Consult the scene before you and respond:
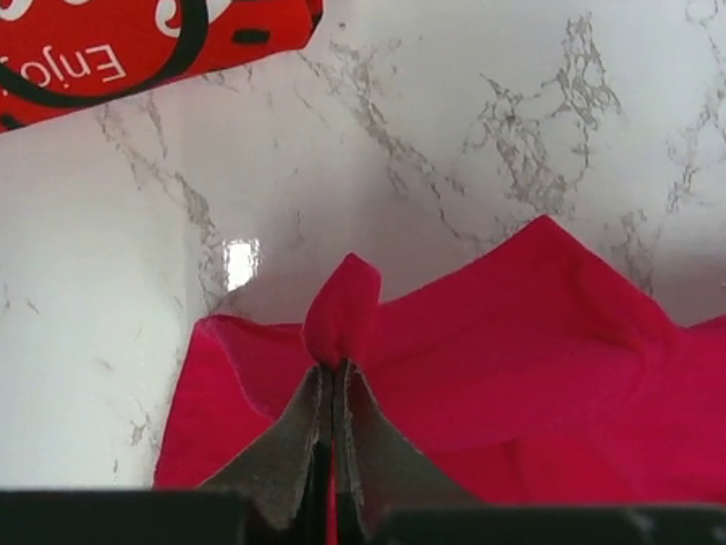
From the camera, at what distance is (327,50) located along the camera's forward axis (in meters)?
0.30

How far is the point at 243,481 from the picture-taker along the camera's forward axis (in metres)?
0.08

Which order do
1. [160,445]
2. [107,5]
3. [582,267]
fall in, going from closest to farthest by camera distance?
[107,5], [582,267], [160,445]

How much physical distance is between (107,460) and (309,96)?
211 millimetres

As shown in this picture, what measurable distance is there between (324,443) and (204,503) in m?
0.06

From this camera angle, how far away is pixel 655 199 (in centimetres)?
31.3

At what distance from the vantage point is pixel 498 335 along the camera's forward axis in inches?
11.54

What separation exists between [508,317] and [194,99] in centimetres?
17.9

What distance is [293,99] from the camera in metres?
0.30

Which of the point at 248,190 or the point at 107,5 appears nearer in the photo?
the point at 107,5

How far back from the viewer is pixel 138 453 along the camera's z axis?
0.32m

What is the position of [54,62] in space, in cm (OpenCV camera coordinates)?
(-10.1, -6.9, 20.6)

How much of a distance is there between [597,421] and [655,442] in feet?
0.11

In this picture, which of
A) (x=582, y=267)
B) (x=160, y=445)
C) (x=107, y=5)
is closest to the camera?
(x=107, y=5)

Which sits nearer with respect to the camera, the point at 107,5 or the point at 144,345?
the point at 107,5

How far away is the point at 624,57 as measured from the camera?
0.995 ft

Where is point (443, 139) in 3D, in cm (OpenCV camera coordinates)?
(3.8, -6.3, 30.5)

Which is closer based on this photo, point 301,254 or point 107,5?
point 107,5

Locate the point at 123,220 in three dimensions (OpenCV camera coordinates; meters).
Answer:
(-0.116, -0.025, 0.305)

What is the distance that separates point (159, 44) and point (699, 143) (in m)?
0.25

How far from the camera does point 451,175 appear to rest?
0.31 metres

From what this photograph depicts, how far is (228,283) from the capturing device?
31.1 cm

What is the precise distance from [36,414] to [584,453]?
0.28 metres
